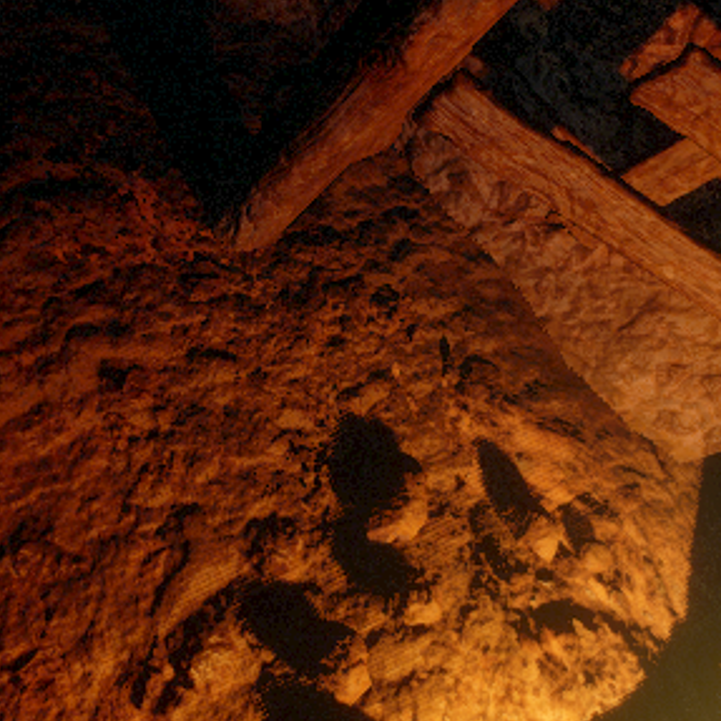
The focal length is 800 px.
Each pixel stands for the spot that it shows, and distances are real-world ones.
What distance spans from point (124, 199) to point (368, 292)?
1.14 meters

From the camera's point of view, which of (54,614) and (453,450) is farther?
(453,450)

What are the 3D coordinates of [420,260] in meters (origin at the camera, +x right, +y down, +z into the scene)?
(0.27, -0.49, 3.83)

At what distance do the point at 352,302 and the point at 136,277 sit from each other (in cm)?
97

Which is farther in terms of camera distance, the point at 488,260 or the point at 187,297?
the point at 488,260

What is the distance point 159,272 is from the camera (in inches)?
119

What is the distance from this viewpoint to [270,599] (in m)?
2.86

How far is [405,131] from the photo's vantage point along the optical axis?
380 centimetres

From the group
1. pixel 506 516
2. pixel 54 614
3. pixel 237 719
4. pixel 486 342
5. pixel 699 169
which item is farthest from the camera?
pixel 486 342

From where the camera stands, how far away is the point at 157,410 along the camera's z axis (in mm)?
2876

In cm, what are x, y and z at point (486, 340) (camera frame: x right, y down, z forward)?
(57, -11, 387)

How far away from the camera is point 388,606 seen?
117 inches

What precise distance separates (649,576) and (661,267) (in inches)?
57.4

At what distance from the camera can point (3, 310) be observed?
2544 millimetres

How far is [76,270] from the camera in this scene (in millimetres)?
2757

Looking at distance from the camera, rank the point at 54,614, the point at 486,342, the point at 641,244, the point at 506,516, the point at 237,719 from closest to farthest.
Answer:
the point at 54,614, the point at 237,719, the point at 641,244, the point at 506,516, the point at 486,342

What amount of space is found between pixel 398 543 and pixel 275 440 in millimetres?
624

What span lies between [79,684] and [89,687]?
4cm

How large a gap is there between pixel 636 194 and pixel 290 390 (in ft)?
4.85

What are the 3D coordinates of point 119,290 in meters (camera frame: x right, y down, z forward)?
(-0.90, -0.27, 2.89)

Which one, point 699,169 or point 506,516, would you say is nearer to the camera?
point 699,169

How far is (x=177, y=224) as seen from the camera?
3.15m

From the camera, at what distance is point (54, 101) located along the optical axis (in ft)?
9.68
